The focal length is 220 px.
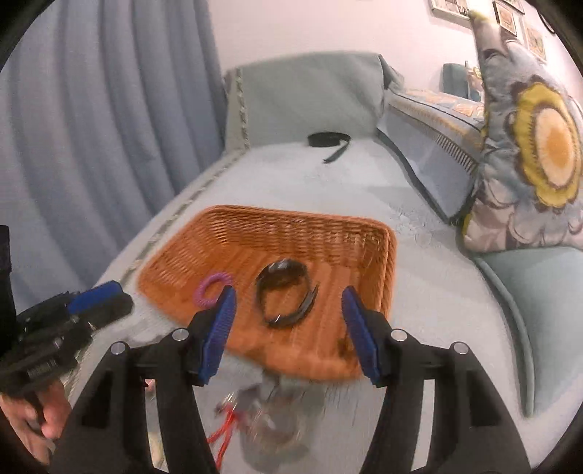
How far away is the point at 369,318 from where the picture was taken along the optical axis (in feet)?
0.292

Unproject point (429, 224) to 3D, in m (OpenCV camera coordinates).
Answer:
(0.258, -0.024, 0.362)

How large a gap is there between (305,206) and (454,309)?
12.92 inches

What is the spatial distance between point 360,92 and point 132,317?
111.9 centimetres

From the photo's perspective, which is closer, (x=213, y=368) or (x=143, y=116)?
(x=213, y=368)

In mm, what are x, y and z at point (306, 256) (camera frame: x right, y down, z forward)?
(21, 26, 306)

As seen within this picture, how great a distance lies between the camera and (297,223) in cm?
30.2

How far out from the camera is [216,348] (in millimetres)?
73

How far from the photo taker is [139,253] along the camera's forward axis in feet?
1.356

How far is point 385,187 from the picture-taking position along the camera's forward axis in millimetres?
486

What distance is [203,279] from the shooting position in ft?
0.975

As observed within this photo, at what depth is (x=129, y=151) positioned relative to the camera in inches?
22.05

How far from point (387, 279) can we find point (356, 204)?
26.5 centimetres

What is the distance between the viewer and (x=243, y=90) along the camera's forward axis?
92.2 centimetres

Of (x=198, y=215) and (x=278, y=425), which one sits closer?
(x=278, y=425)

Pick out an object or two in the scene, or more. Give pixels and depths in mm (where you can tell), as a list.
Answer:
- orange wicker basket [328,233]: 287 mm
- flower-patterned cushion [528,153]
- black wristwatch [285,296]: 248 mm
- black strap [330,142]: 860 mm
- purple spiral hair tie [212,289]

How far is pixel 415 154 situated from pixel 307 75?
2.178 ft

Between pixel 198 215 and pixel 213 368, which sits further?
pixel 198 215
